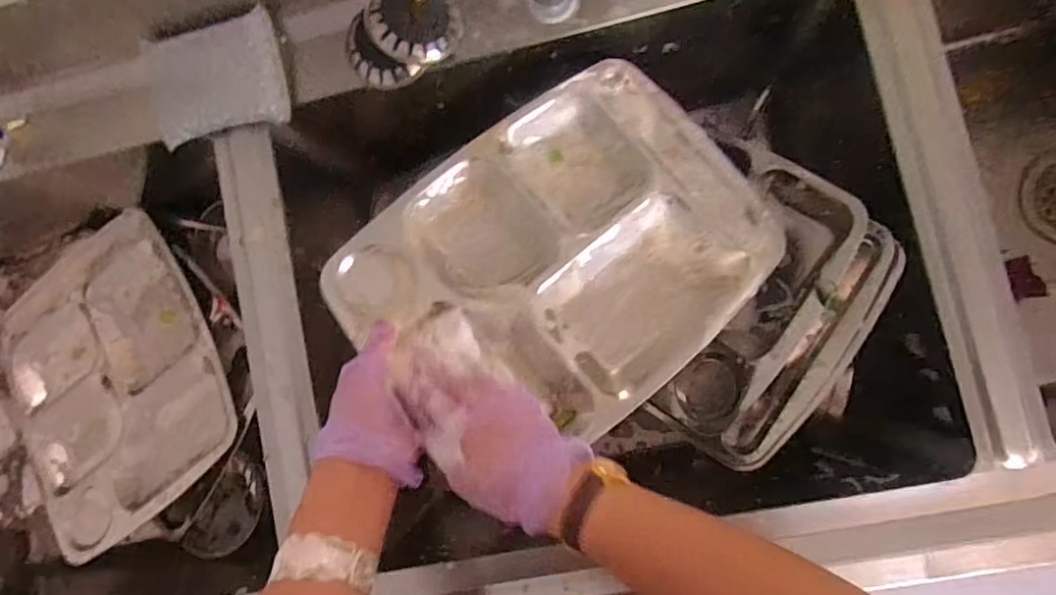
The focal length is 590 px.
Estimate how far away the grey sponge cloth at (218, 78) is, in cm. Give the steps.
Edges: (150, 94), (283, 62)
Real span ≈ 11.9 cm
Span in the image = sqrt((283 - 150)^2 + (94 - 62)^2) = 137 px
Depth = focal length * real span / span in the image = 590 * 11.9 / 137 = 51.2 cm
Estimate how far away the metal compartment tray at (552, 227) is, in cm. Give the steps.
Edges: (356, 347), (657, 84)
Real span ≈ 33.6 cm
Span in the image = sqrt((657 - 356)^2 + (347 - 84)^2) = 400 px
Depth = focal length * real span / span in the image = 590 * 33.6 / 400 = 49.6 cm
